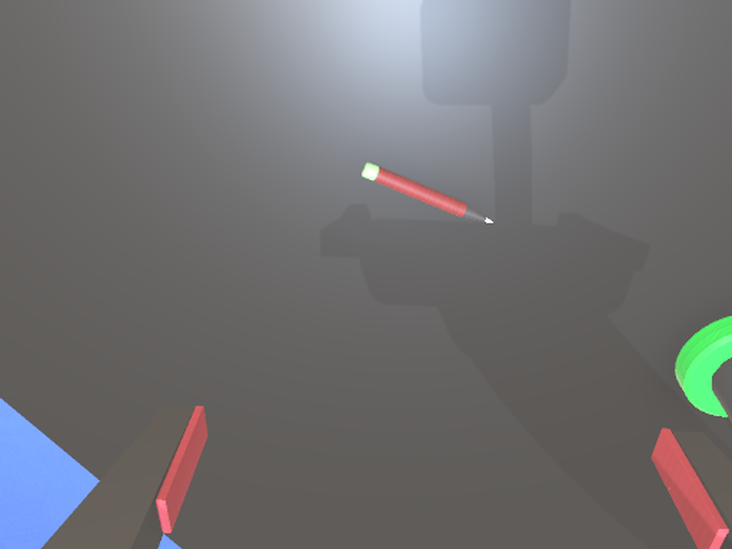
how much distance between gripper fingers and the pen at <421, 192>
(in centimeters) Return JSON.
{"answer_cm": 26.4}
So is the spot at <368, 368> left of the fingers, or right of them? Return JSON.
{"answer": "left"}
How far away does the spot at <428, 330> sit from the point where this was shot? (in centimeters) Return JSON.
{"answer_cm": 44.5}
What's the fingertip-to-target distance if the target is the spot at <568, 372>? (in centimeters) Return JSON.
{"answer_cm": 37.1}
